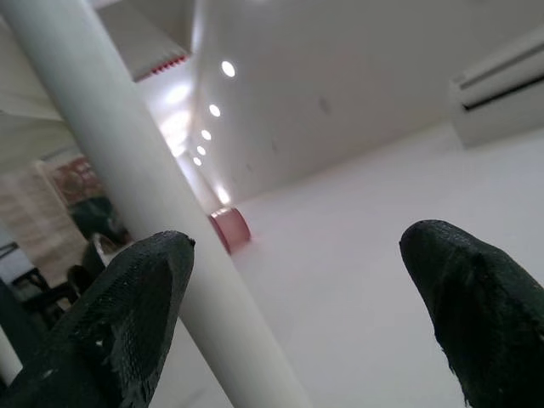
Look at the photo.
Measured from the camera, the farther of point [174, 251] and point [92, 298] is point [174, 251].
The distance from the camera to point [135, 257] is 76 millimeters.
The camera's distance to point [450, 258] comes out to 78 millimeters.
A straight line from point [158, 309] to point [74, 308] would be 17 millimeters long.
